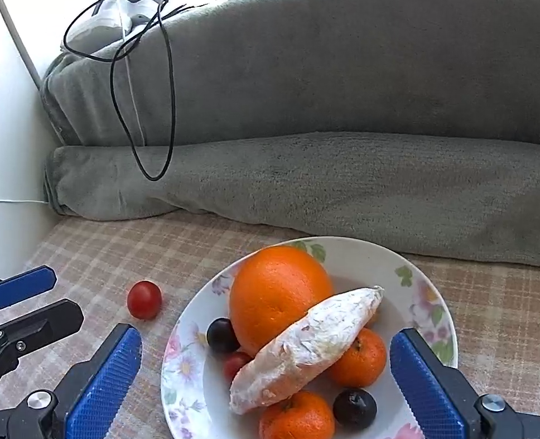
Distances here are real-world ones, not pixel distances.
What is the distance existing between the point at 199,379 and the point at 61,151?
41.7cm

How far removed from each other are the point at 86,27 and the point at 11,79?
0.163 metres

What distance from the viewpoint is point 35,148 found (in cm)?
44.6

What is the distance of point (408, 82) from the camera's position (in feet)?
0.733

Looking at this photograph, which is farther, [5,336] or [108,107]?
[108,107]

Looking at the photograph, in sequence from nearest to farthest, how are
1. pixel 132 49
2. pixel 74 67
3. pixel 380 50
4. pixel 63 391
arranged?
pixel 63 391, pixel 380 50, pixel 132 49, pixel 74 67

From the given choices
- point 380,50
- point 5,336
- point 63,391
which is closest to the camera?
point 63,391

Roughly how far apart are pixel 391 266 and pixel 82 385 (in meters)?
0.194

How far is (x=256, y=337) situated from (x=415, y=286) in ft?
0.340

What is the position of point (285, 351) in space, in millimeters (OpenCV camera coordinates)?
(8, 62, 154)

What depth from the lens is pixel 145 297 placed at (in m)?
0.271

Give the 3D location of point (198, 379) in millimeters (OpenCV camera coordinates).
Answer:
(-46, 103, 202)

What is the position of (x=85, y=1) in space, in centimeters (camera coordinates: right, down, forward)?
(-32.3, -39.4, 45.5)

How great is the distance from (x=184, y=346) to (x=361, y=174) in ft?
0.601

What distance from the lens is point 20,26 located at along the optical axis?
36.4 cm

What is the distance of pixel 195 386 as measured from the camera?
198 millimetres

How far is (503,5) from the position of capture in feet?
0.491

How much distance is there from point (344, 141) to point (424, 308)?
0.468ft

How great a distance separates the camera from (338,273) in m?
0.238

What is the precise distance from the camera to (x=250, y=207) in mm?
310

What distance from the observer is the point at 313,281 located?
0.191 metres

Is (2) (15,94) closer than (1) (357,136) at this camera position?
No

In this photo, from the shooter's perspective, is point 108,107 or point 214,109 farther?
point 108,107
